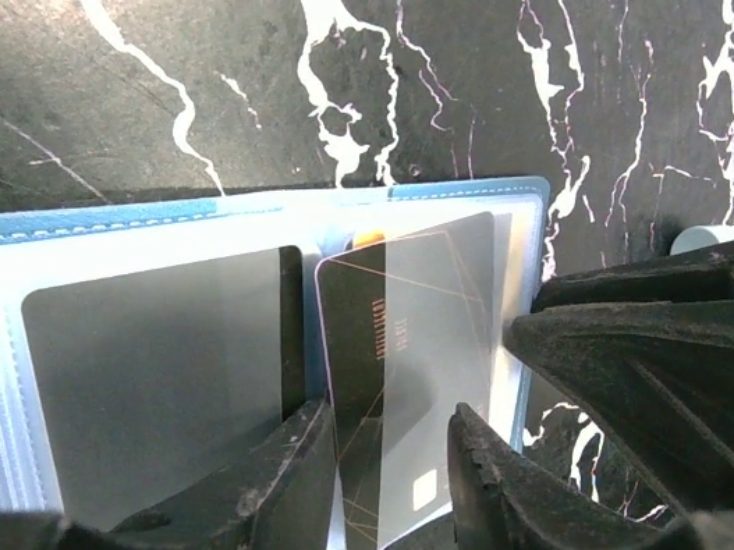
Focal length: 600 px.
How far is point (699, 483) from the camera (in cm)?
14.4
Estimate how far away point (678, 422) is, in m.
0.14
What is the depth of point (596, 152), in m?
0.19
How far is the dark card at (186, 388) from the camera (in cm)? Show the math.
Real size: about 5.3 cm
Opposite edges: (44, 414), (304, 368)
Size in the image = sqrt((304 - 44)^2 + (414 - 368)^2) = 264 px
Depth = focal length * real size / size in the image = 600 * 5.3 / 264 = 12.0 cm
